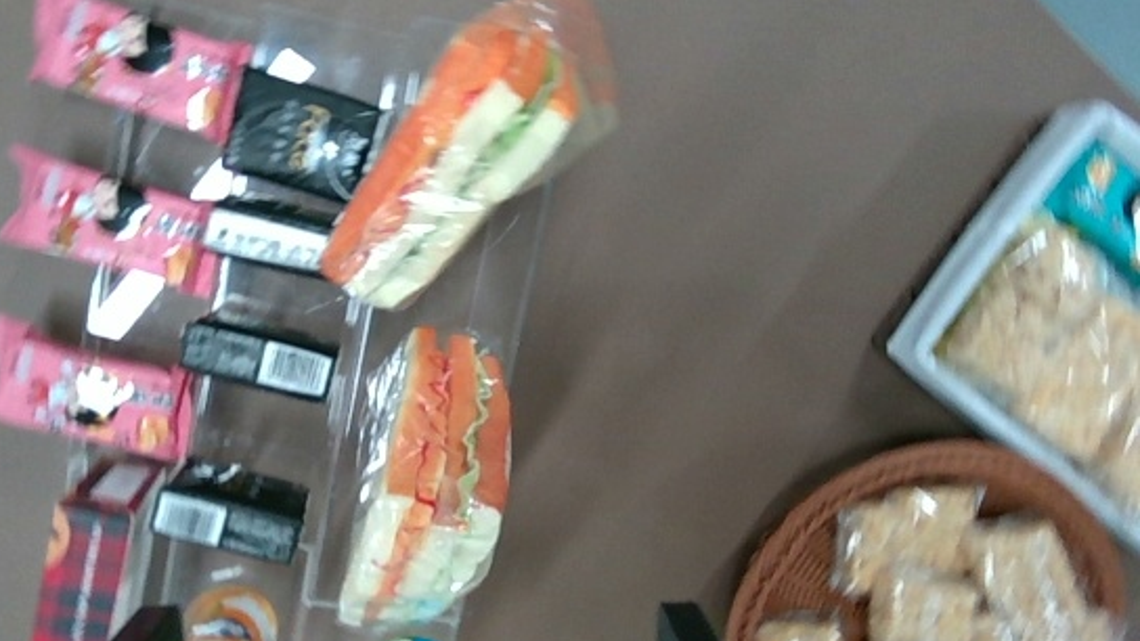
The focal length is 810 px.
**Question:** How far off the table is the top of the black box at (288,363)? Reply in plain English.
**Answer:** It reaches 14.6 cm.

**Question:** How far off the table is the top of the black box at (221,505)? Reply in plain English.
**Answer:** Its top is 14.6 cm up.

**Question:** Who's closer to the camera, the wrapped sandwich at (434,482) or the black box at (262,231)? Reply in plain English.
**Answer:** That would be the wrapped sandwich.

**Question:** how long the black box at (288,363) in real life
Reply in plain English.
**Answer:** around 7.2 cm

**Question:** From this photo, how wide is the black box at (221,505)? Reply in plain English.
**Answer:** Approximately 4.3 cm.

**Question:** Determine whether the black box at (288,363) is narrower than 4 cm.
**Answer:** yes

